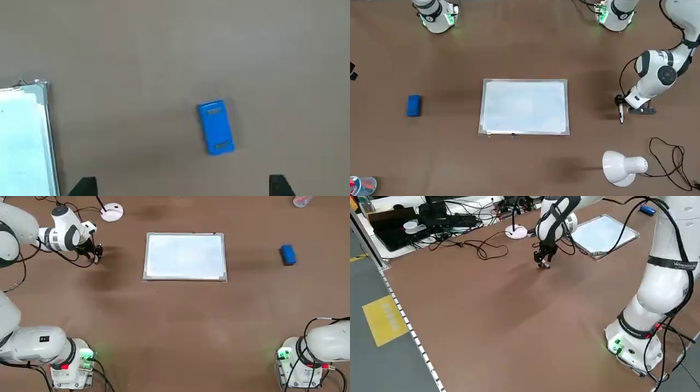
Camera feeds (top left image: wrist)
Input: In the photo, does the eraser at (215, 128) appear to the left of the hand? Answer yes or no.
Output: No
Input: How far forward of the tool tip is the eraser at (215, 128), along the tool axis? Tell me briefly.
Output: 434 mm.
